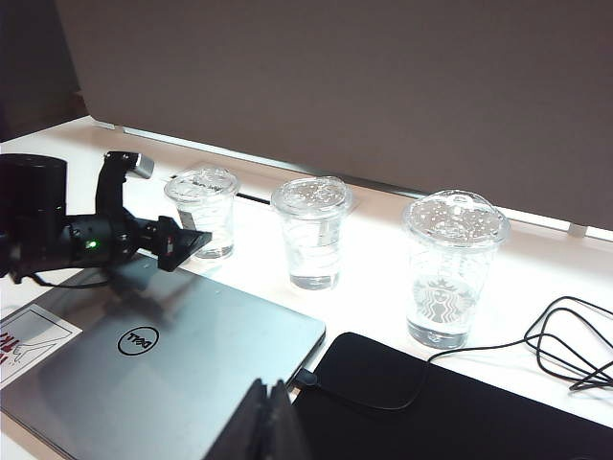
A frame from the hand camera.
Question: Please compute the straight-line distance between the point at [199, 189] and the point at [285, 287]. Measure in cm.
Answer: about 17 centimetres

Question: Could you check which is nearer to the camera, the point at [344, 415] or the point at [199, 189]?
Answer: the point at [344, 415]

Question: Who's closer to the camera, the point at [285, 287] or the point at [124, 331]?
Answer: the point at [124, 331]

Question: Say the depth of the point at [596, 416]. Measure in cm.
Answer: about 39 centimetres

Question: Estimate how far from the lens the point at [520, 158] is. Measure in cm.
Answer: about 63 centimetres

Question: Find the depth of the point at [367, 270]. Measure in cm.
Answer: about 58 centimetres

